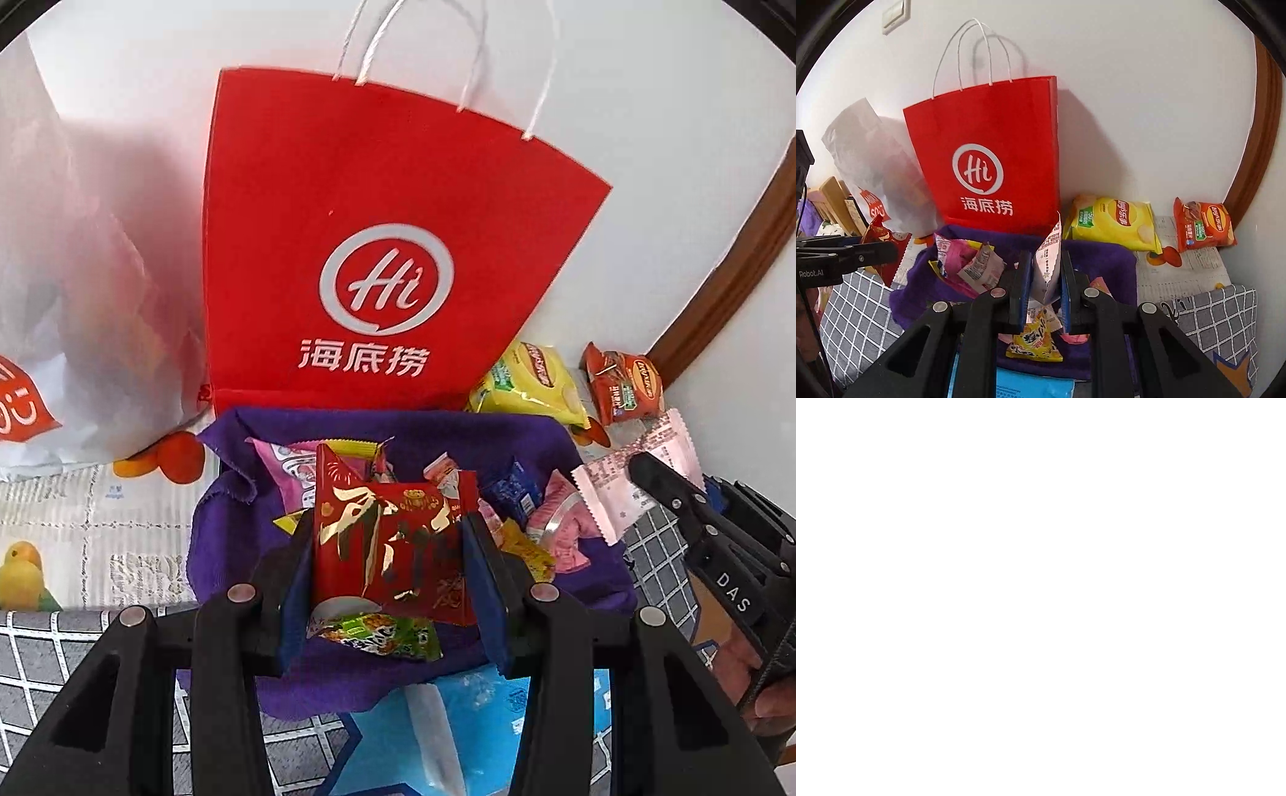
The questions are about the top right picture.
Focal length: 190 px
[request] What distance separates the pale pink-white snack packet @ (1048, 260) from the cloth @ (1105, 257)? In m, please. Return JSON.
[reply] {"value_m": 0.205}
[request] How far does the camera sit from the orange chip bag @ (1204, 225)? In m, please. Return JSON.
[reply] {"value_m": 0.296}
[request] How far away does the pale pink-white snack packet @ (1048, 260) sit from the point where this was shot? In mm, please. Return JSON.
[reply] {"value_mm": 106}
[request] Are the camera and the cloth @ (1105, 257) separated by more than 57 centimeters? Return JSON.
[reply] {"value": false}
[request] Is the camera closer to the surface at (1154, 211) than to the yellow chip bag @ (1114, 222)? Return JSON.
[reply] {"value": false}
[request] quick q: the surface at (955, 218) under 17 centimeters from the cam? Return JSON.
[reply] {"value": false}
